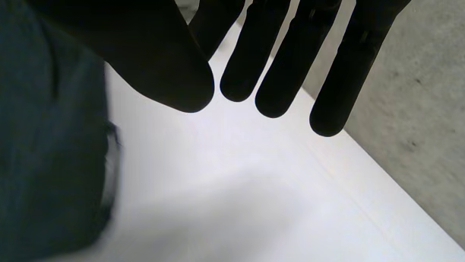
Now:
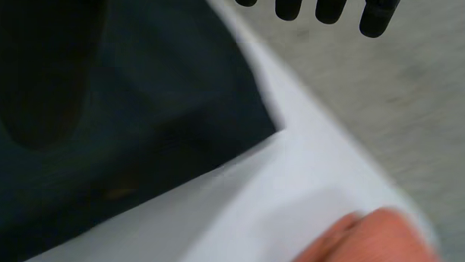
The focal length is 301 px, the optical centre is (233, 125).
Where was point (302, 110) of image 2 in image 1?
[415, 230]
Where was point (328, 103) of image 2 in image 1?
[442, 218]
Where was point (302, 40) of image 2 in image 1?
[409, 152]
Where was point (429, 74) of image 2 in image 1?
out of view
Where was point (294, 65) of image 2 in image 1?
[400, 175]
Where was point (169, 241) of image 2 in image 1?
out of view
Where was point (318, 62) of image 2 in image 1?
[428, 175]
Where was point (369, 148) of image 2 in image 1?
out of view
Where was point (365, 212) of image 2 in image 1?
out of view
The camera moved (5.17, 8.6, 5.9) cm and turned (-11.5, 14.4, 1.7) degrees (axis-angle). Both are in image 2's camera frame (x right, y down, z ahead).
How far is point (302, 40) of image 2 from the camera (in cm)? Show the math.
Match in image 1: (409, 152)
Lens distortion: small
Without the rotation = (409, 152) rotated by (11.5, -14.4, -1.7) degrees = (319, 88)
Shift in y = 88 - 40 = 48 px
Pixels from centre = 88 - 125 = -37 px
Depth = (focal length * move down - pixels from centre * move ahead) / shift = (301 * 8.6 - (-37) * 5.9) / 48 = (2588.6 - (-218.3)) / 48 = 2806.9 / 48 = 58.5 cm
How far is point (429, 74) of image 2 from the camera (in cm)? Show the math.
Match in image 1: out of view, so can't triangulate
Depth by eye: about 49.8 cm
